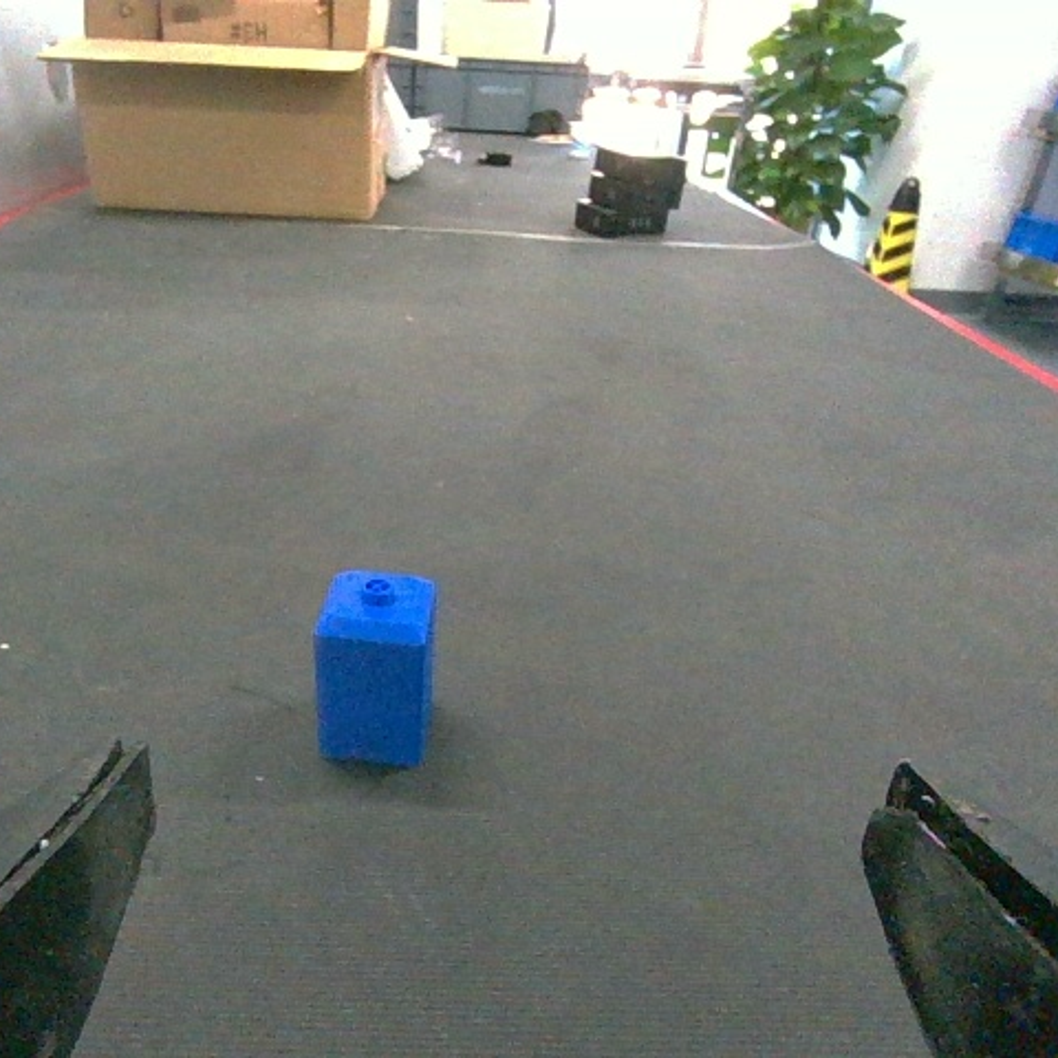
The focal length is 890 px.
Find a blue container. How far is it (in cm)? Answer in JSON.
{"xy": [373, 640], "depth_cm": 35.0}
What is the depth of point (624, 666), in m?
0.454
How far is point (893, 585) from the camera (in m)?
0.538
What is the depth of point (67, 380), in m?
0.785
